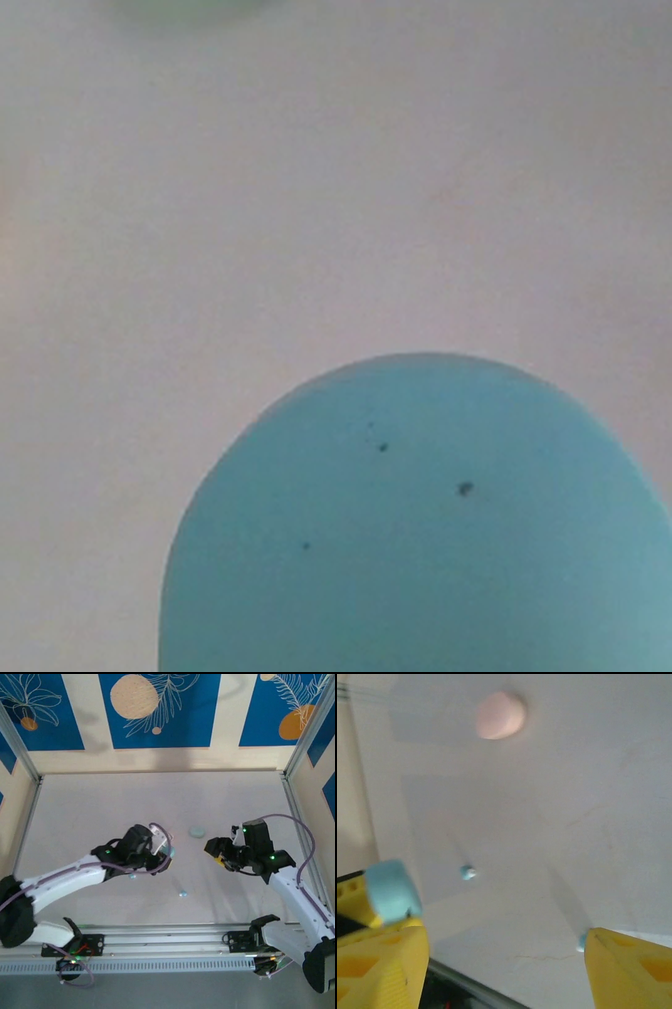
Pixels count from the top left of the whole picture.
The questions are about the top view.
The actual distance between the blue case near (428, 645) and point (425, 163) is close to 21.9 cm.
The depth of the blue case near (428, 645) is 6.4 cm.
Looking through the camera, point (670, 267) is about 26.8 cm away.
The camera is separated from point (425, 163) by 27.1 cm.
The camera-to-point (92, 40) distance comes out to 27.3 cm.
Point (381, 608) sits 6.5 cm from the camera.
